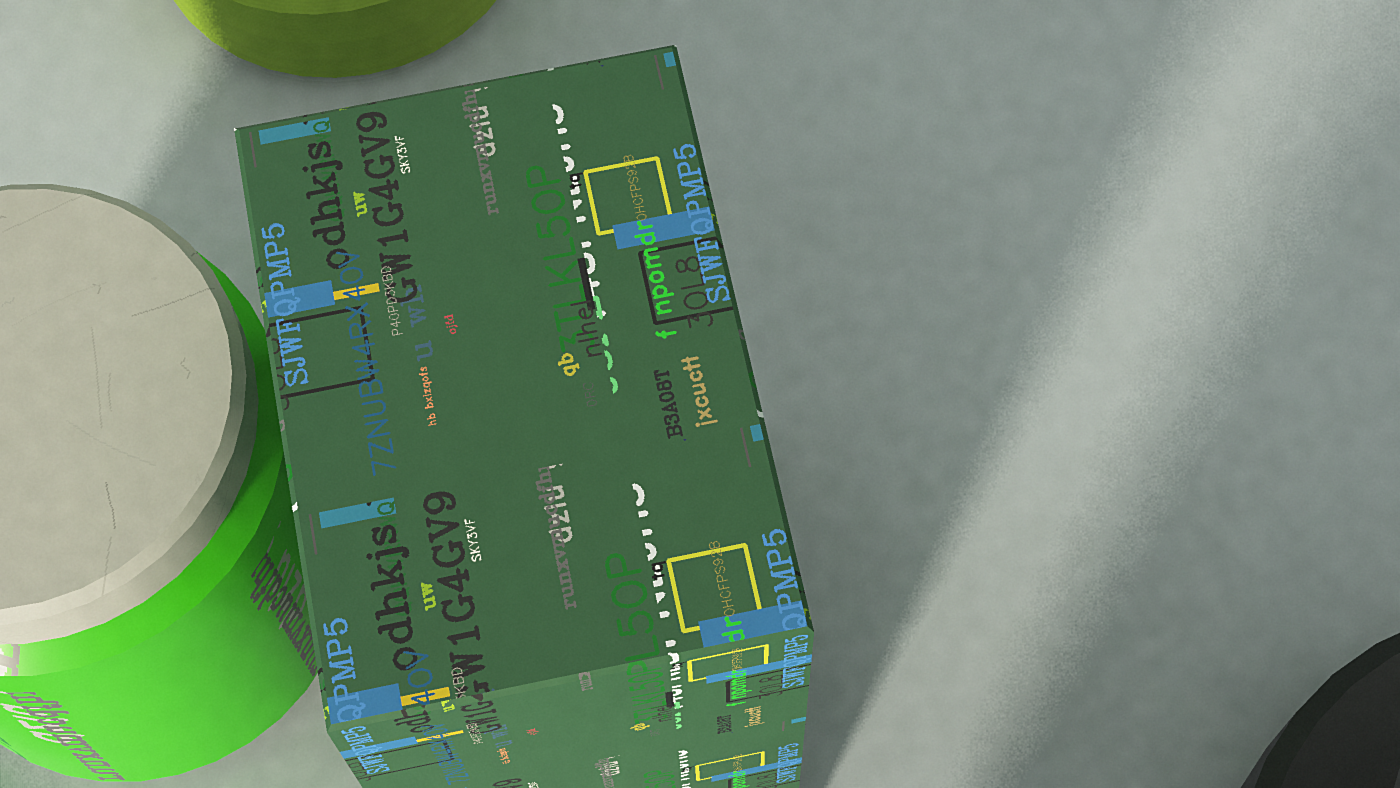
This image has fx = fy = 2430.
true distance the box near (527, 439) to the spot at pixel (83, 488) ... 9 cm
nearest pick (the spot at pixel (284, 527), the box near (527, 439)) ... The box near (527, 439)
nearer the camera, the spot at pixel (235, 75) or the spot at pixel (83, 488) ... The spot at pixel (83, 488)
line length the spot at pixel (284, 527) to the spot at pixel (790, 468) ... 12 cm
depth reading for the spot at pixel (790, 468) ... 51 cm
